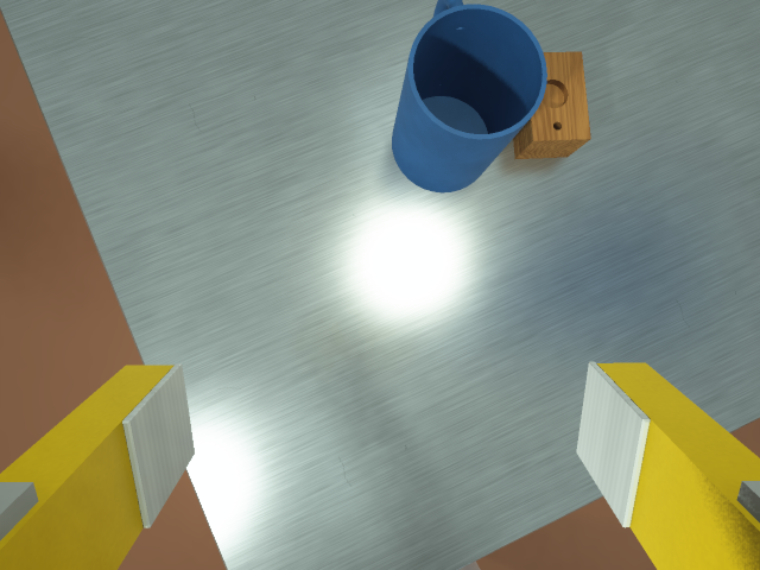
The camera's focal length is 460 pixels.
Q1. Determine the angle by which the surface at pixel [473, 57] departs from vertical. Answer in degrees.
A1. 0°.

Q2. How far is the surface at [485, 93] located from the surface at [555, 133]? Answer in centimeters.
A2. 6.2cm.

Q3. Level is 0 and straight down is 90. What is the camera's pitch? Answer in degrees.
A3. 84°.

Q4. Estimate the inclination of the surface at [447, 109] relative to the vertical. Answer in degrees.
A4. 90°.

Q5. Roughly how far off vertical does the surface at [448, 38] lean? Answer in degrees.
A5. 0°.

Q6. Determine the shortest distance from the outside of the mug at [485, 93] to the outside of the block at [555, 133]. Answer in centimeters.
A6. 1.9cm.

